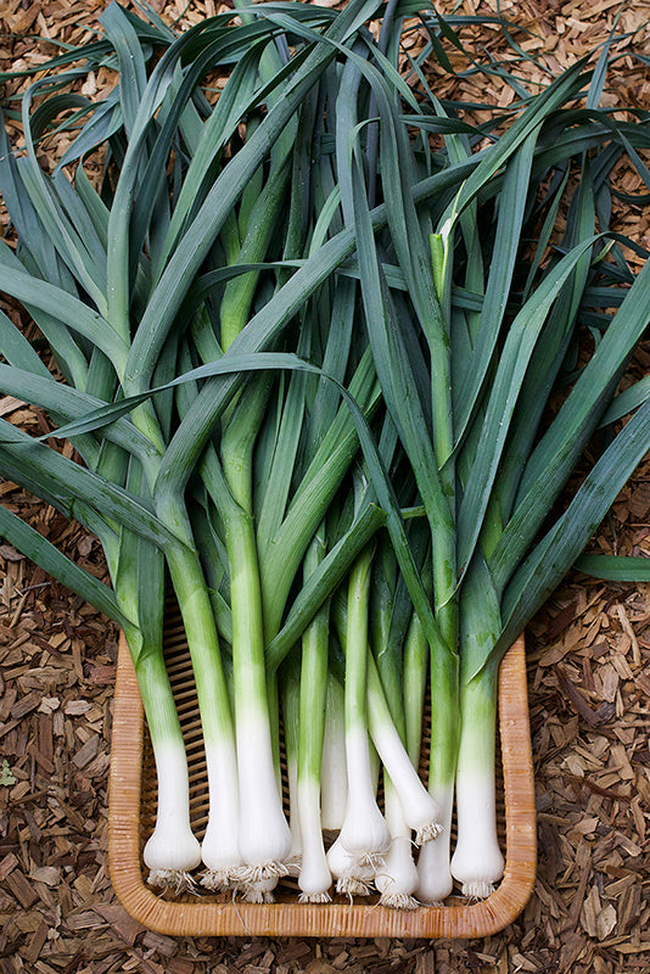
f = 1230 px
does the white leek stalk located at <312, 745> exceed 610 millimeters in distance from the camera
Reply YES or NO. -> YES.
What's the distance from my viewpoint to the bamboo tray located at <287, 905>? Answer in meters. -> 0.905 meters.
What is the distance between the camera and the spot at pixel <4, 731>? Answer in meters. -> 1.035 meters.
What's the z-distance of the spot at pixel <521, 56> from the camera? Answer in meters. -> 1.208 meters.
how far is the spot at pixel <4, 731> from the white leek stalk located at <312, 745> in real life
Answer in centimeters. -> 28.2 centimeters.
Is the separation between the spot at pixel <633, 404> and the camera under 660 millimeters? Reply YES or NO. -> NO.
